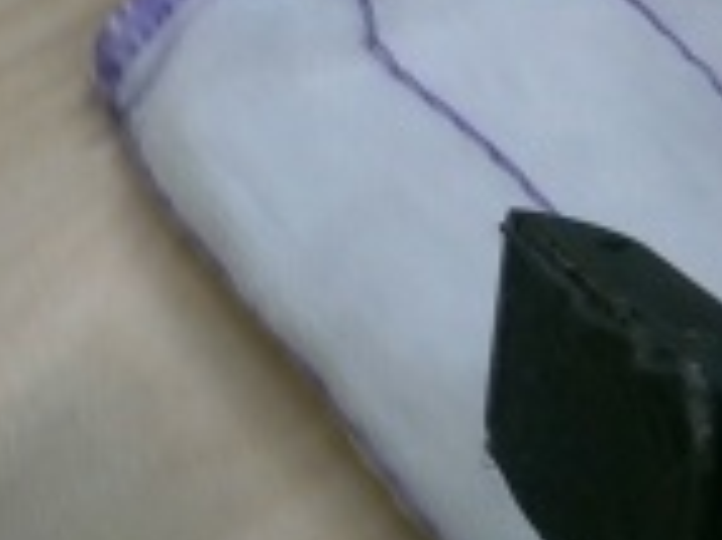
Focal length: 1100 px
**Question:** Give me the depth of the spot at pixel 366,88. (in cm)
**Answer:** around 15 cm

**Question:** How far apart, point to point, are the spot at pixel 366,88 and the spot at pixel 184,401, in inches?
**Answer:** around 2 in

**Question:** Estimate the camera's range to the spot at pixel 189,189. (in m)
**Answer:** around 0.14 m

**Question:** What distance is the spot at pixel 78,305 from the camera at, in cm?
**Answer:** around 13 cm

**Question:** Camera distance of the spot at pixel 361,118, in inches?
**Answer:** around 6 in

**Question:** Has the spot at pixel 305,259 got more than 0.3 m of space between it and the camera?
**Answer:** no

